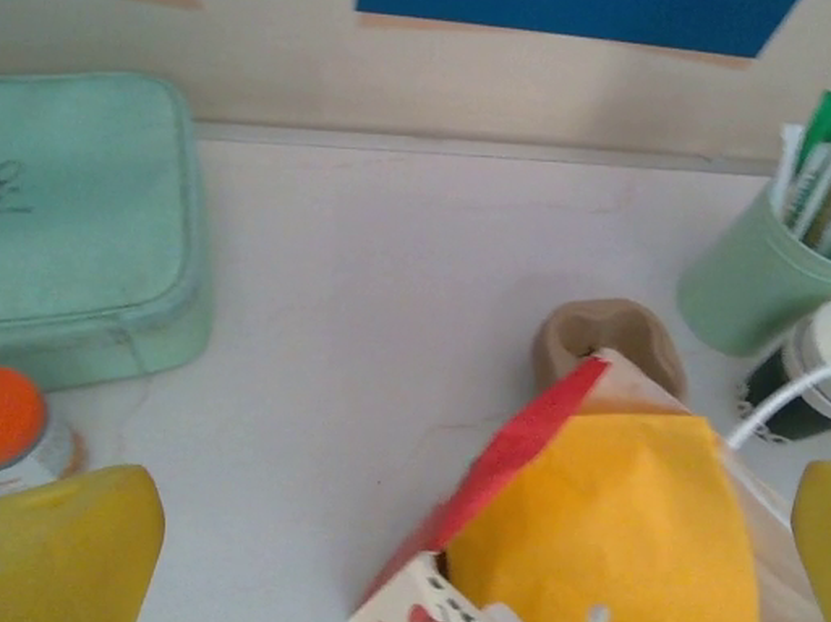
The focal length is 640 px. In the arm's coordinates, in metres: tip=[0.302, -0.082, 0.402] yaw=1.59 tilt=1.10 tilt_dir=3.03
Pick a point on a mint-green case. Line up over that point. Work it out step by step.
Mint-green case: at (78, 256)
Where the gripper would land: below the image
Offset right in the image: about -0.195 m
Offset up in the image: about 0.223 m
Image right, in the arm's axes = (cos(yaw), sin(yaw)) = (cos(1.59), sin(1.59)) = (-0.019, 1.000)
Image up, in the arm's axes = (-sin(yaw), cos(yaw)) = (-1.000, -0.019)
Move = offset right * image right + offset up * image up = -0.195 * (-0.019, 1.000) + 0.223 * (-1.000, -0.019) = (-0.219, -0.199) m
Target = tip + move = (0.302, -0.082) + (-0.219, -0.199) = (0.083, -0.281) m
Length of the move = sqrt((-0.219)^2 + (-0.199)^2) = 0.296 m
Lined up already (within 0.02 m)? 0.296 >= 0.02, so no
